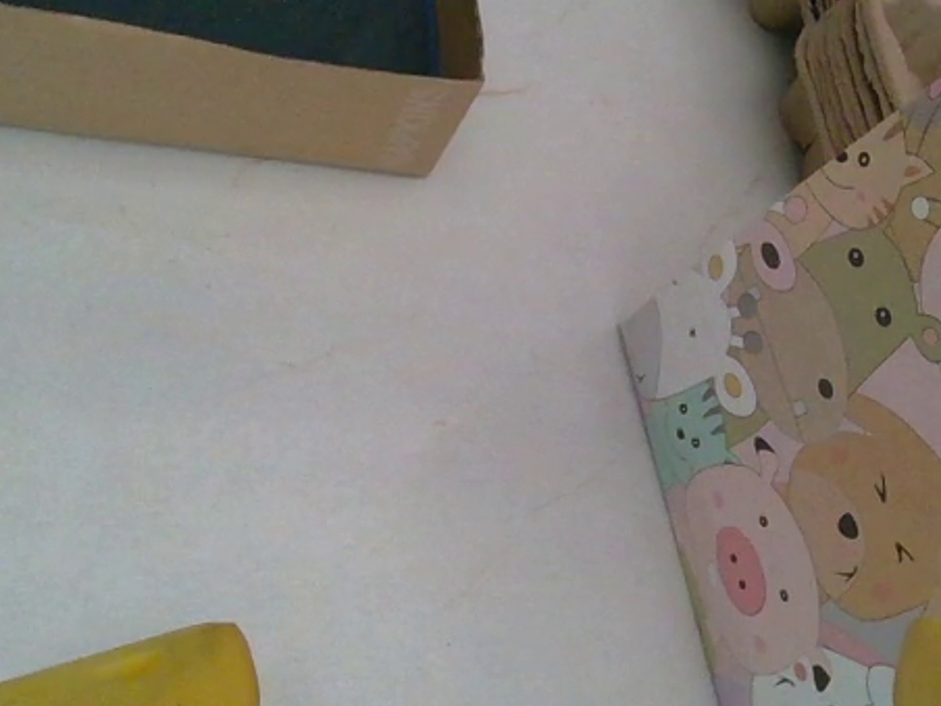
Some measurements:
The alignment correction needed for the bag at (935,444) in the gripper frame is 9.1 cm right and 3.5 cm down.
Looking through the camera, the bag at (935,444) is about 20.3 cm away.
